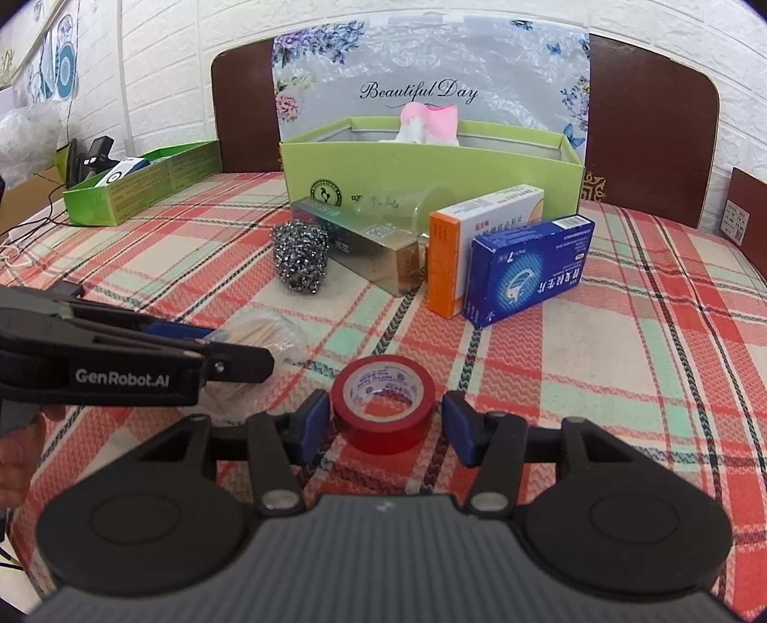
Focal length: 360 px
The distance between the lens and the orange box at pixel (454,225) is 18.9 centimeters.
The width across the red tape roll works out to 4.1 centimeters.
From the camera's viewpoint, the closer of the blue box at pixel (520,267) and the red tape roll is the red tape roll.
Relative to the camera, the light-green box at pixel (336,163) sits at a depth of 30.4 centimeters.
